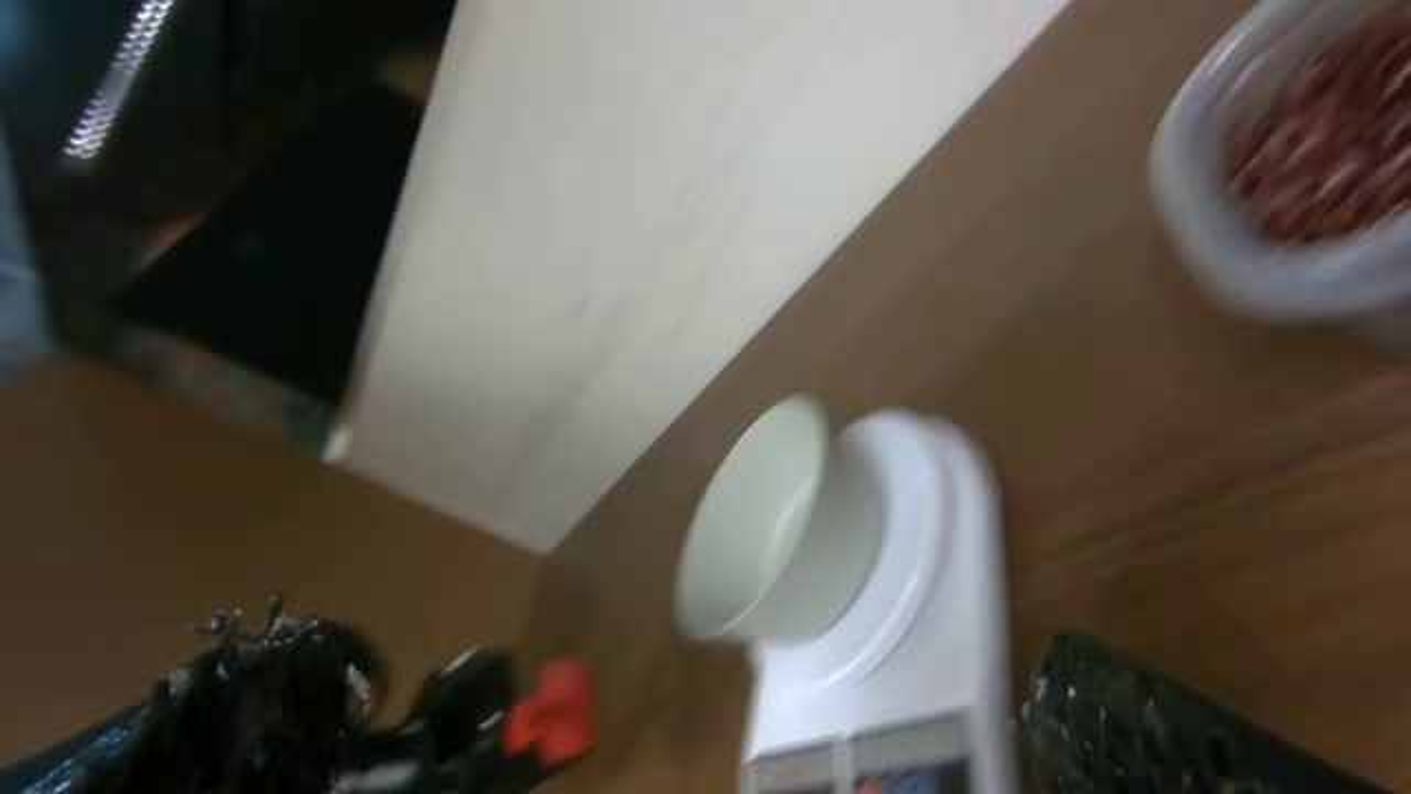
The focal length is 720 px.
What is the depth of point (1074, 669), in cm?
8.7
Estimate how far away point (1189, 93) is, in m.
0.22
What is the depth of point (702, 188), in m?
0.66
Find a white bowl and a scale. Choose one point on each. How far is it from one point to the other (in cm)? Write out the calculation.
White bowl: at (796, 572), depth ≈ 28.7 cm
Scale: at (841, 561), depth ≈ 29.7 cm
Gap across the image ≈ 2.0 cm
Depth gap = 29.7 − 28.7 = 1.0 cm
Total distance = √(gap across the image² + depth gap²) = √(2.0² + 1.0²) = 2.2 cm
